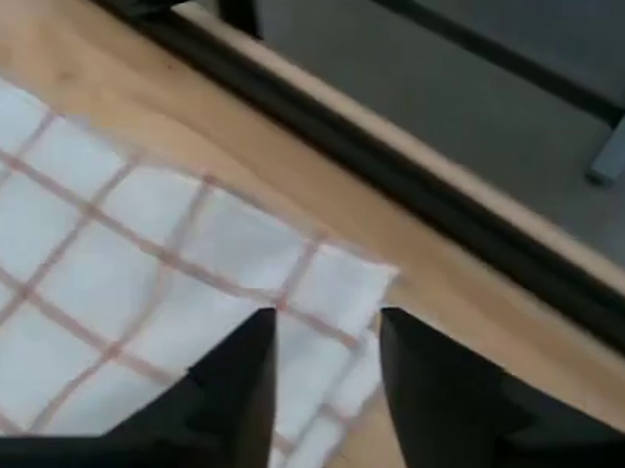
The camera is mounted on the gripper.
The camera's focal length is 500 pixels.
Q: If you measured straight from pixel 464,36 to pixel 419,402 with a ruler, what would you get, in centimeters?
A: Straight line: 167.2 centimeters.
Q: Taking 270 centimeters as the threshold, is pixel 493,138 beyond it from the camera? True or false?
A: false
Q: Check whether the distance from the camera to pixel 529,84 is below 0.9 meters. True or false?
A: false
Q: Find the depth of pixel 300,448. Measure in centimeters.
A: The depth is 24.4 centimeters.
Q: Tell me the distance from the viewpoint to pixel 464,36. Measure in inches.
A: 61.9 inches, roughly.
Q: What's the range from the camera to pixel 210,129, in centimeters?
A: Somewhere near 31.6 centimeters.
